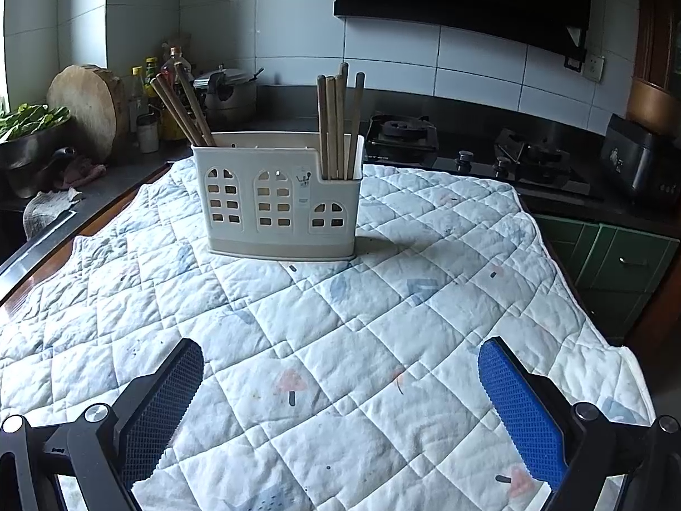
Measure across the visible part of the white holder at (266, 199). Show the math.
Physical size: about 18.5 cm
Opposite edges: (199, 193), (358, 198)
Apparent size = sqrt((358 - 199)^2 + (198 - 193)^2) = 159 px
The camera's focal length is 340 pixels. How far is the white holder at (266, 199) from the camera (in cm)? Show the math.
Distance = focal length * physical size / apparent size = 340 * 18.5 / 159 = 39.6 cm
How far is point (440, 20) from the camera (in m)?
0.890
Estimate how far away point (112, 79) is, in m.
0.639
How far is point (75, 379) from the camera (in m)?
0.237
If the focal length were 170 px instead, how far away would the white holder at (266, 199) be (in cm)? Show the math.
Distance = focal length * physical size / apparent size = 170 * 18.5 / 159 = 19.8 cm
